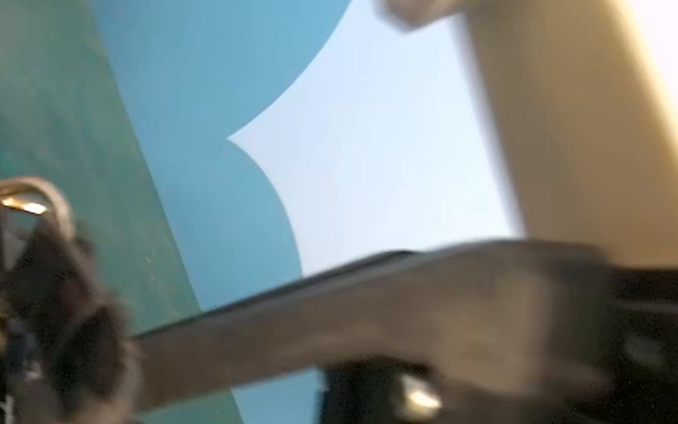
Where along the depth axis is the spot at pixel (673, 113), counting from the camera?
0.094 meters
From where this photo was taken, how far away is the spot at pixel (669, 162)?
0.095 meters
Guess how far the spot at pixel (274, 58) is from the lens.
0.562 meters
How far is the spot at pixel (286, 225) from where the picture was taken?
0.535 meters
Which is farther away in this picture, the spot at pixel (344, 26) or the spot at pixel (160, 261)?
the spot at pixel (344, 26)
